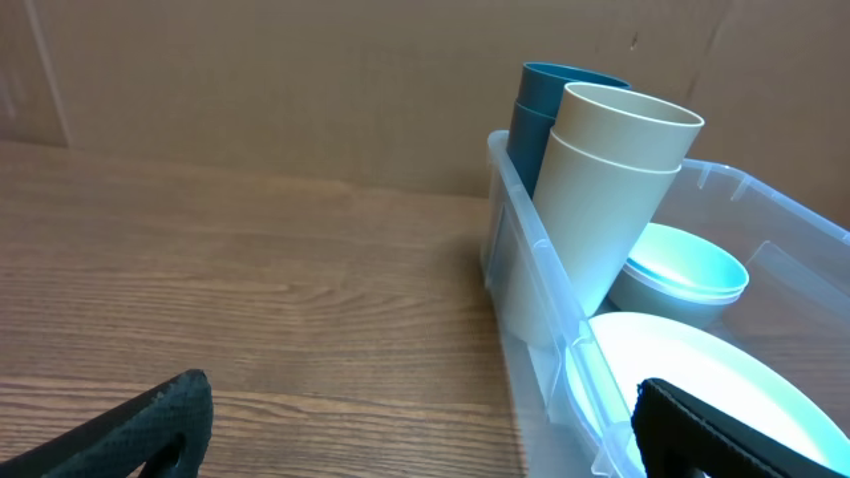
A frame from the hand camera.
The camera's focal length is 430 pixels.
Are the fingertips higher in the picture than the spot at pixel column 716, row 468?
Yep.

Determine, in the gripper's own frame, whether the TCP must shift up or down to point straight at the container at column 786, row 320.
Down.

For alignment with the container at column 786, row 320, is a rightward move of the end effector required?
Yep.

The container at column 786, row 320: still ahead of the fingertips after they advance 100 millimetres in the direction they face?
Yep.

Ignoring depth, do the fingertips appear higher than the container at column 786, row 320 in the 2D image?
Nope.

